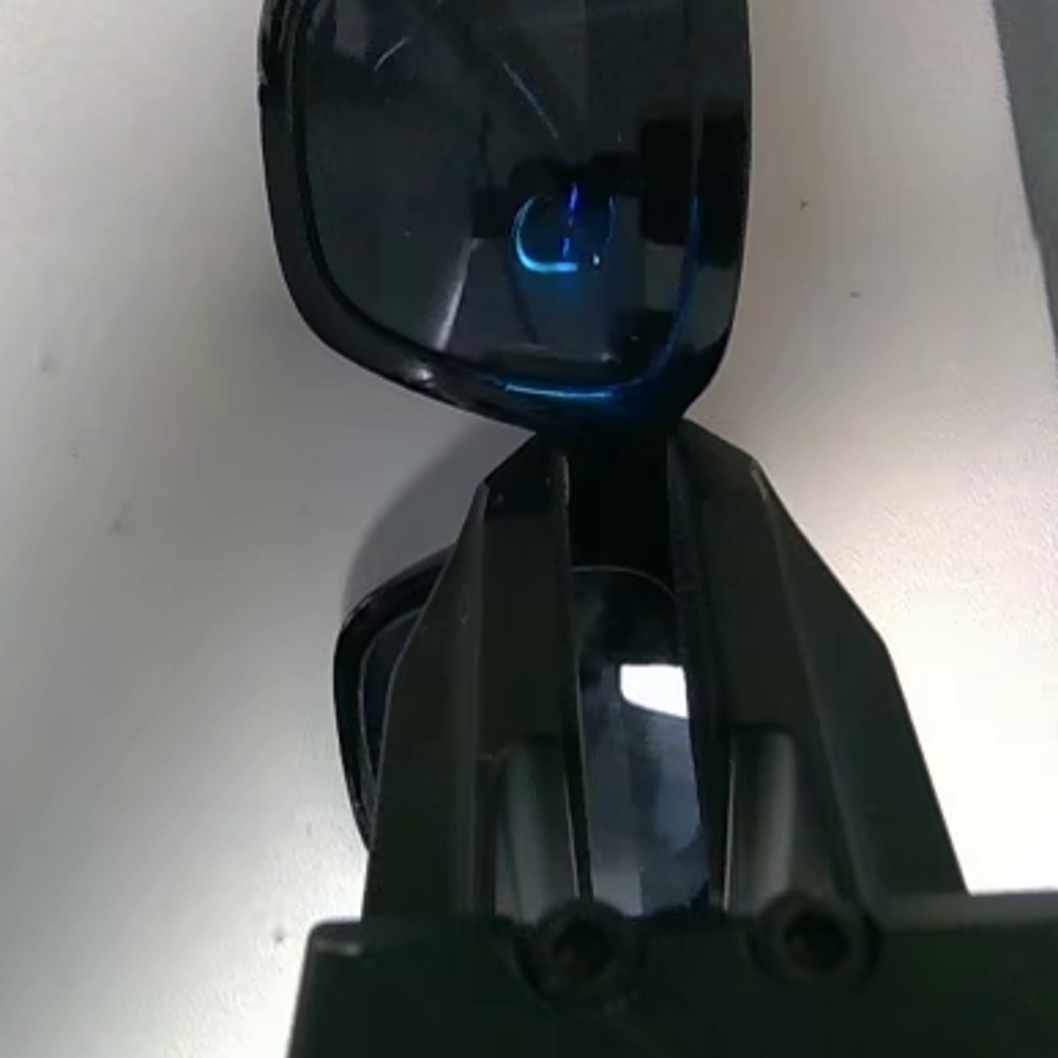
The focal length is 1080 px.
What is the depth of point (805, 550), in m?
0.10
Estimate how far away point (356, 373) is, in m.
0.14
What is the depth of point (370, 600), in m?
0.14
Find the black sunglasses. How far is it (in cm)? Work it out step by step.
Pixel: (504, 168)
Opposite edges: (264, 126), (750, 94)
Size in pixels = sqrt((750 - 264)^2 + (126 - 94)^2) = 487 px
True size ≈ 5.4 cm
Depth = focal length * true size / size in pixels = 1080 * 5.4 / 487 = 12.0 cm
